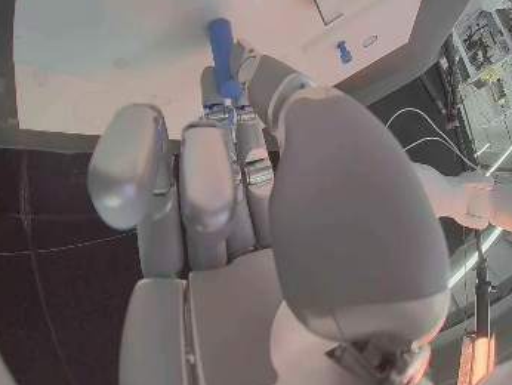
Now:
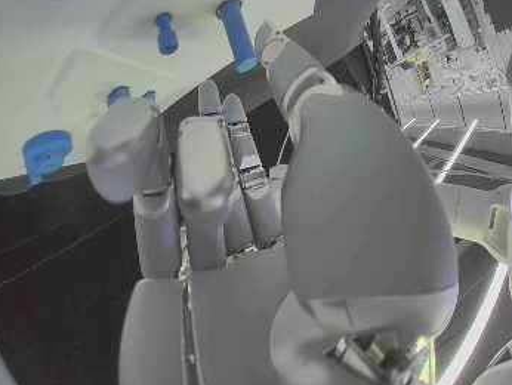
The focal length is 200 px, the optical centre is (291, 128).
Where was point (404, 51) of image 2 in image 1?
[478, 68]
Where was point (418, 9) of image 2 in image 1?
[489, 22]
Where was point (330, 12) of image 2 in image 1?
[418, 39]
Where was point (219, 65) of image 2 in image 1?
[343, 76]
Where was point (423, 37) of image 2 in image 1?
[496, 52]
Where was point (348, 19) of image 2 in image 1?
[429, 43]
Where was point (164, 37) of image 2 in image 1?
[344, 53]
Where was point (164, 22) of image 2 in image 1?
[342, 44]
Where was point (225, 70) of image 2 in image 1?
[344, 80]
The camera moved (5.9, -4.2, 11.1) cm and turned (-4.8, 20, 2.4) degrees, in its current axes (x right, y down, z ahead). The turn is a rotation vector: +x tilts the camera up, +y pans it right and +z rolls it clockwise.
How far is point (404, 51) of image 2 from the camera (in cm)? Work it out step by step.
Same point in image 1: (478, 68)
Lens distortion: too large to triangulate
Estimated depth ~ 278.8 cm
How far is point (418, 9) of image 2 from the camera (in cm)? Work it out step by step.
Same point in image 1: (489, 22)
Lens distortion: too large to triangulate
Estimated depth ~ 262.3 cm
